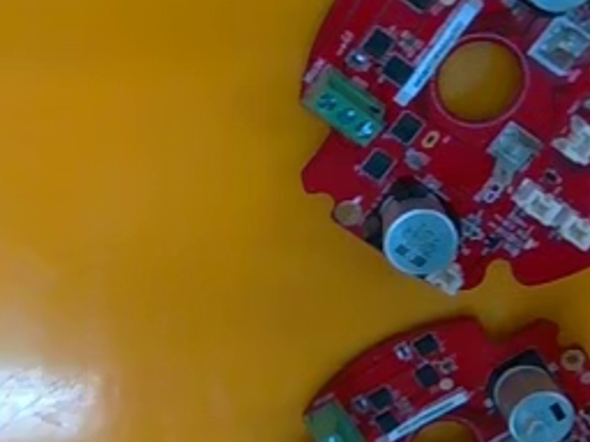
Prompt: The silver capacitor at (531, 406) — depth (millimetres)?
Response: Approximately 224 mm

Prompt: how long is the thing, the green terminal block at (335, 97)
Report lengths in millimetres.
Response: Approximately 18 mm

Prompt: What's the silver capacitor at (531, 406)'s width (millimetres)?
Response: Approximately 21 mm

